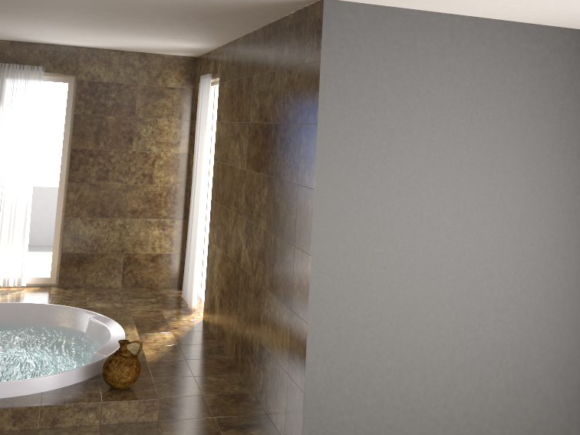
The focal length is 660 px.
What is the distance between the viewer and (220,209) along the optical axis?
5860 mm

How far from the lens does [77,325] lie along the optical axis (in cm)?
558

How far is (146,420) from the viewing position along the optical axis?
4.25 metres

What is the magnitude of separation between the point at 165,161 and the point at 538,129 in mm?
4229

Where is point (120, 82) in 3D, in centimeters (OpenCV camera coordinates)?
(-182, -142, 696)

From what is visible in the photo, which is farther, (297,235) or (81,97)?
(81,97)

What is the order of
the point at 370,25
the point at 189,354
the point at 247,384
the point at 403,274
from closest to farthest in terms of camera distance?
the point at 370,25 → the point at 403,274 → the point at 247,384 → the point at 189,354

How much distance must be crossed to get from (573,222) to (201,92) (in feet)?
12.3

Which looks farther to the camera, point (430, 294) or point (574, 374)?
point (574, 374)

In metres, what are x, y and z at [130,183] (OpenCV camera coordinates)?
(-1.70, -0.35, 7.16)

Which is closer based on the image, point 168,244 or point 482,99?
point 482,99

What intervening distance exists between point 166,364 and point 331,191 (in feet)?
7.15

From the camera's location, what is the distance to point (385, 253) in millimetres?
3924

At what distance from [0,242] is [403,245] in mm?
4534

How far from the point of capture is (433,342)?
4.09 metres

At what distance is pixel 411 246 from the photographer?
3.97 m

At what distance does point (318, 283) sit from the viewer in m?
3.82

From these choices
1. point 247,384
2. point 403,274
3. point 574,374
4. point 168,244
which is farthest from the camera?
point 168,244

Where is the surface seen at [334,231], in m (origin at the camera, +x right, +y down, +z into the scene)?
(0.25, 0.07, 3.81)

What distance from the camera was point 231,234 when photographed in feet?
18.0

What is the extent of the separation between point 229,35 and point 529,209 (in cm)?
267

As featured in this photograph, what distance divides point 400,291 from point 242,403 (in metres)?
1.35

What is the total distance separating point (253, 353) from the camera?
15.7 feet
